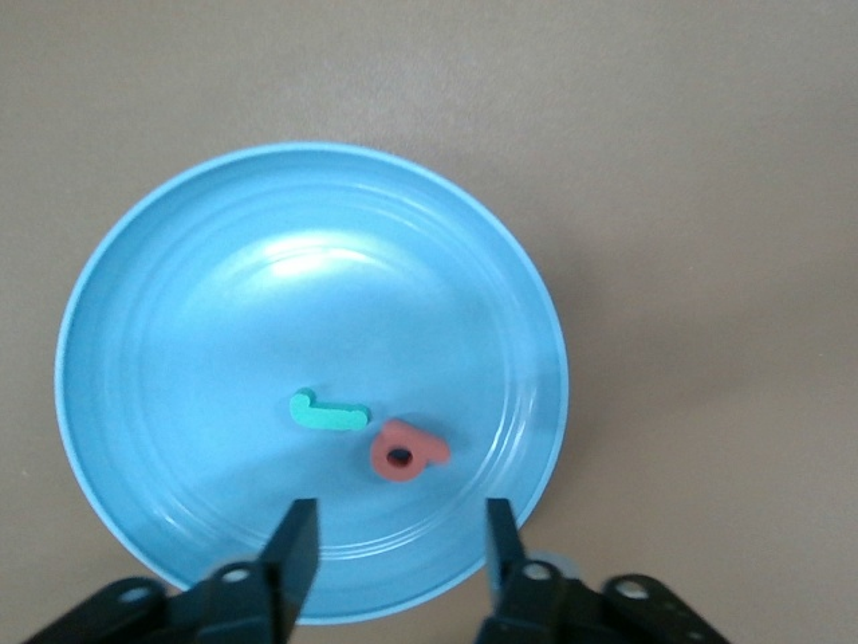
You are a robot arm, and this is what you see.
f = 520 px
From the hand camera, give the blue plate at (331, 269)'s vertical offset from the gripper centerline. Measure in centimeters. No need to be exact. 8 centimeters up.
how much left or right till im lined up with the blue plate at (331, 269)
Measure in centimeters. No need to be exact. 3 centimeters left.
Is the gripper going to be short of the blue plate at (331, 269) even after moving 3 centimeters in the direction it points? Yes or no? Yes.
